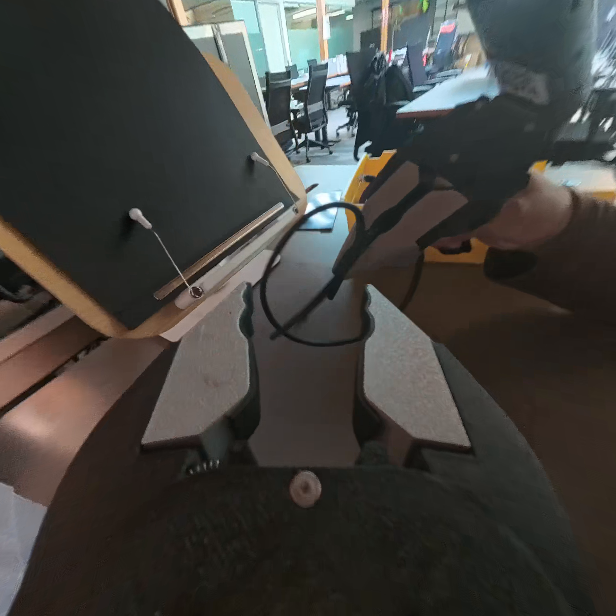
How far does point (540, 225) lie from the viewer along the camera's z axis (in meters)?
0.217

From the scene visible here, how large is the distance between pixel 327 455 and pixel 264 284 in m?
0.199

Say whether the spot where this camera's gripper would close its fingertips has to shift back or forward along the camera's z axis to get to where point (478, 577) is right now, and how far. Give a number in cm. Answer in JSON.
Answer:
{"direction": "back", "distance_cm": 11.3}

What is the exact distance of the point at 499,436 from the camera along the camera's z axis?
0.063 metres

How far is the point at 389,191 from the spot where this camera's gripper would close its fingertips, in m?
0.110

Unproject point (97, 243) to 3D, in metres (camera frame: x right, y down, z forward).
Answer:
(-0.180, -0.055, 0.221)

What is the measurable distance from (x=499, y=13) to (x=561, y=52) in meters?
0.037

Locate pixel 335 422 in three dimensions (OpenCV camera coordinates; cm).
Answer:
(2.5, 10.3, 23.4)

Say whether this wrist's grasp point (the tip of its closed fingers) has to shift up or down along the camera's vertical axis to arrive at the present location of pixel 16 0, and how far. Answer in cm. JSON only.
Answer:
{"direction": "up", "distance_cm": 24.6}

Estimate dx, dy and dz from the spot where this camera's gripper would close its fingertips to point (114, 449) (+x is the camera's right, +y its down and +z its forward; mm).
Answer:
(-44, 47, -93)

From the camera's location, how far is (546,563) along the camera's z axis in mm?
44

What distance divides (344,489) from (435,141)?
22.5cm

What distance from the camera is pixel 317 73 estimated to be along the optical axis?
10.095ft

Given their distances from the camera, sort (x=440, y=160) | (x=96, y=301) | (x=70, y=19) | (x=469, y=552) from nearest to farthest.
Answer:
1. (x=469, y=552)
2. (x=440, y=160)
3. (x=96, y=301)
4. (x=70, y=19)

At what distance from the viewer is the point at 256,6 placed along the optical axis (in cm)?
487.9

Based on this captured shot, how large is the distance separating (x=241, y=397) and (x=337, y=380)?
0.204m

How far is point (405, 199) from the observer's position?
0.195 meters

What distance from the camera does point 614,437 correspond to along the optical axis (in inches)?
7.60

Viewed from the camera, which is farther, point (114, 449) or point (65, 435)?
point (65, 435)

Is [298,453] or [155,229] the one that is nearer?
[298,453]

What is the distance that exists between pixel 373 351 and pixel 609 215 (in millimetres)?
284

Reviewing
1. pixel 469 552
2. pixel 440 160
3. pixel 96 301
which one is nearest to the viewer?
pixel 469 552

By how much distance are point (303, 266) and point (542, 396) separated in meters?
0.323

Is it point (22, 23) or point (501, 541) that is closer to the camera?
point (501, 541)

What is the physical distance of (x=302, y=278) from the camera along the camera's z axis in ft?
1.311

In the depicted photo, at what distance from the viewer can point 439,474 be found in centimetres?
5.6

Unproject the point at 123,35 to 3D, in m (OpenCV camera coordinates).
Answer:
(-0.192, -0.285, 0.270)
